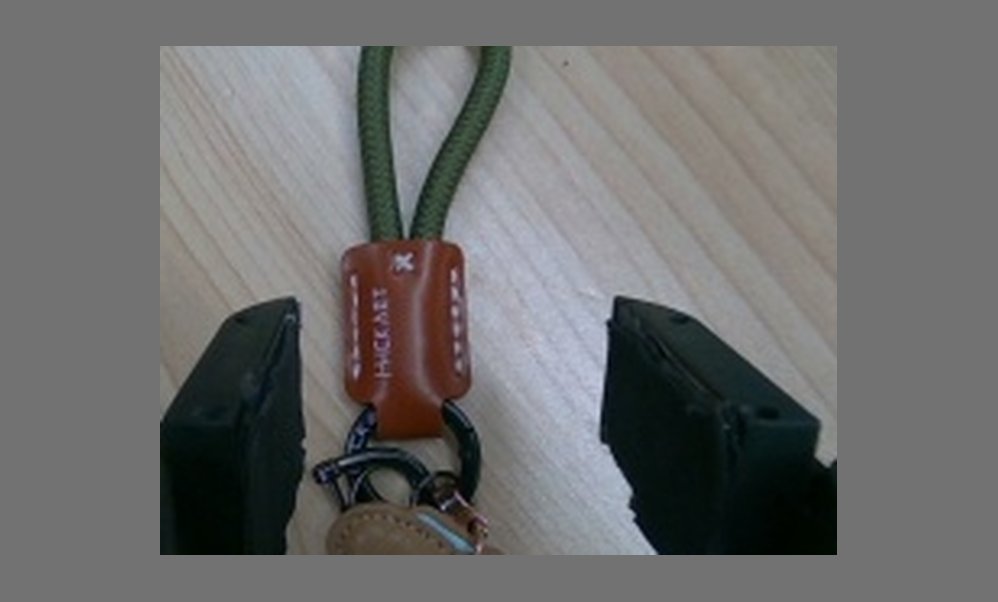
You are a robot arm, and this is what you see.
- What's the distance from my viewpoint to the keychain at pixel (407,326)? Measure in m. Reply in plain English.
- The z-distance from the camera to the keychain at pixel (407,326) is 0.140 m.
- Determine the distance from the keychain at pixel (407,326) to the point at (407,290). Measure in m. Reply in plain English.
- The distance separating the keychain at pixel (407,326) and the point at (407,290) is roughly 0.007 m.
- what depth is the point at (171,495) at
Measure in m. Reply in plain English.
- The camera sees the point at (171,495) at a depth of 0.062 m.
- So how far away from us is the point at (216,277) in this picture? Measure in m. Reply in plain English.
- The z-distance from the camera to the point at (216,277) is 0.148 m.
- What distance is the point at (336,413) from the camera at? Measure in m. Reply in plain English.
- Along the camera's viewing axis, the point at (336,413) is 0.146 m out.
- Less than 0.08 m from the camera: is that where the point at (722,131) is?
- no
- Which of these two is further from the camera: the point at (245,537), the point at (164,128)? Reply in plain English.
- Of the point at (245,537) and the point at (164,128), the one farther from the camera is the point at (164,128).
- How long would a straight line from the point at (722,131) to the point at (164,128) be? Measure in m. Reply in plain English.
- The direct distance between the point at (722,131) and the point at (164,128) works out to 0.128 m.
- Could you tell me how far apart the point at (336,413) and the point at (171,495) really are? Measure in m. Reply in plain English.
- The distance of the point at (336,413) from the point at (171,495) is about 0.085 m.
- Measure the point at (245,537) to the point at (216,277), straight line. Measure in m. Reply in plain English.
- The point at (216,277) lies at a distance from the point at (245,537) of about 0.092 m.
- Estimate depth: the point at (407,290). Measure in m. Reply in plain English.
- From the lens, the point at (407,290) is about 0.141 m away.
